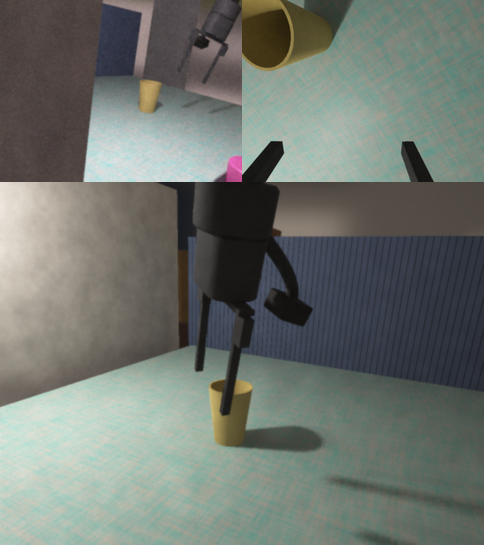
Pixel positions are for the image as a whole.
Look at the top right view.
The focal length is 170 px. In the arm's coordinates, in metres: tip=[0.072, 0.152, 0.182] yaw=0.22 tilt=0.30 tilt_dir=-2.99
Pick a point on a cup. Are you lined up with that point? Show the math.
Cup: pixel (275, 33)
Spot straight below the gripper: (380, 91)
Gap right in the picture ≈ -0.122 m
Gap up in the picture ≈ 0.073 m
Picture right, in the arm's axes = (cos(yaw), sin(yaw)) = (cos(0.22), sin(0.22)) = (0.976, 0.218)
Picture up, in the arm's axes = (-sin(yaw), cos(yaw)) = (-0.218, 0.976)
Move = gap right · picture right + gap up · picture up = -0.122 · (0.976, 0.218) + 0.073 · (-0.218, 0.976) = (-0.135, 0.045) m
Goal = tip + move = (0.072, 0.152) + (-0.135, 0.045) = (-0.063, 0.197) m
Distance to move = √((-0.135)² + 0.045²) = 0.142 m
Lined up (within 0.02 m)? 0.142 ≥ 0.02, so no
